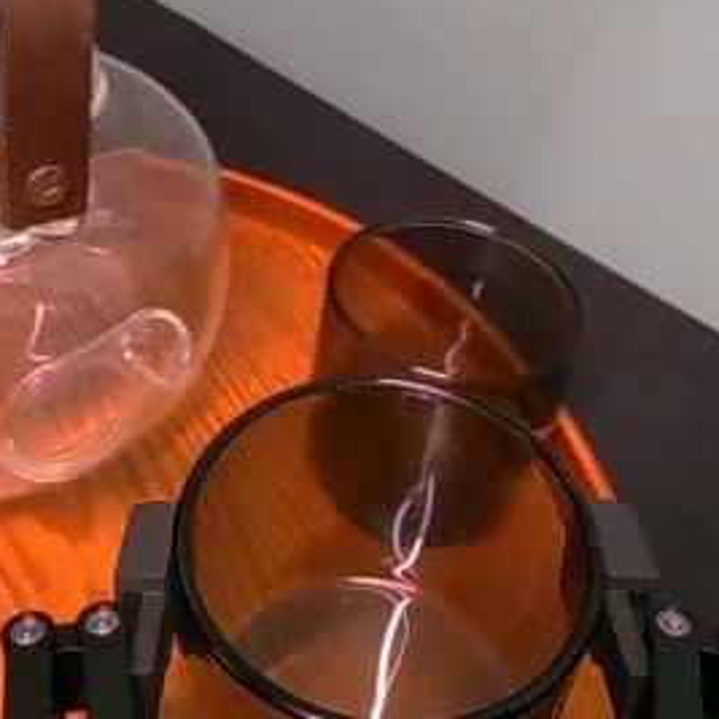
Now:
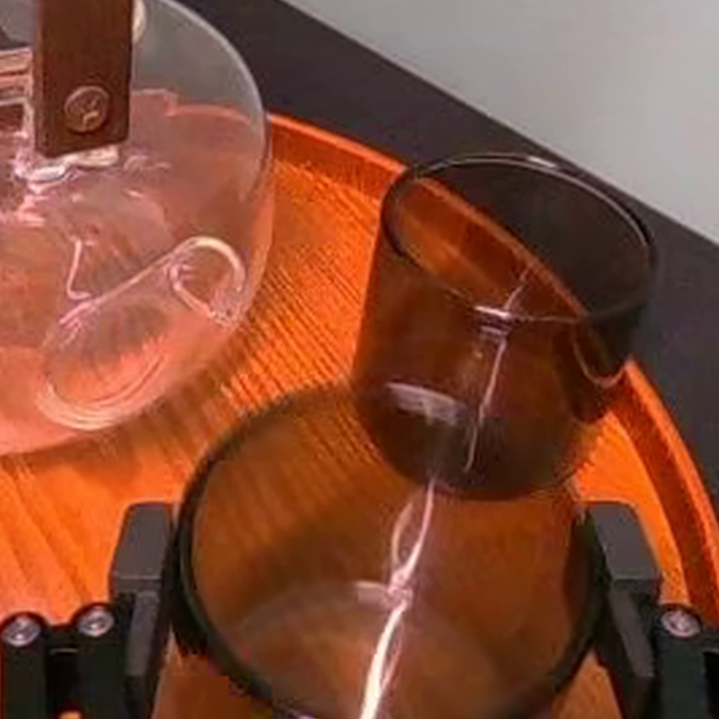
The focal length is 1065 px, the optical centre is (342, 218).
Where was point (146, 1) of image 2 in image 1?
[108, 71]
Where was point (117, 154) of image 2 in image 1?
[77, 224]
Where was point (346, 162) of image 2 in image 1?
[303, 218]
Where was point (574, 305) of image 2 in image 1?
[513, 358]
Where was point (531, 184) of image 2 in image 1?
[470, 246]
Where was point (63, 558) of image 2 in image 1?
[23, 605]
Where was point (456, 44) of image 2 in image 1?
[412, 100]
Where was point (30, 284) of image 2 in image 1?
out of view
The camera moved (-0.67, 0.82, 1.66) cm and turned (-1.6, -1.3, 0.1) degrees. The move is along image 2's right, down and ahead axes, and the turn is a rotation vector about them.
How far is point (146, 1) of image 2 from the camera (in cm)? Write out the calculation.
Match in image 1: (108, 71)
Lens distortion: small
Without the rotation = (108, 71) rotated by (1.6, 1.3, -0.1) degrees = (132, 42)
Disparity in y = 42 − 1 = 41 px
Pixels from centre = 42 − 218 = -176 px
Depth = (focal length × move down − pixels from centre × move ahead) / disparity = (1065 × 0.82 − (-176) × 1.66) / 41 = (873.3 − (-292.16)) / 41 = 1165.46 / 41 = 28.4 cm
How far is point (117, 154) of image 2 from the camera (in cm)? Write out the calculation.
Match in image 1: (77, 224)
Lens distortion: small
Without the rotation = (77, 224) rotated by (1.6, 1.3, -0.1) degrees = (102, 195)
Disparity in y = 195 − 154 = 41 px
Pixels from centre = 195 − 218 = -23 px
Depth = (focal length × move down − pixels from centre × move ahead) / disparity = (1065 × 0.82 − (-23) × 1.66) / 41 = (873.3 − (-38.18)) / 41 = 911.48 / 41 = 22.2 cm
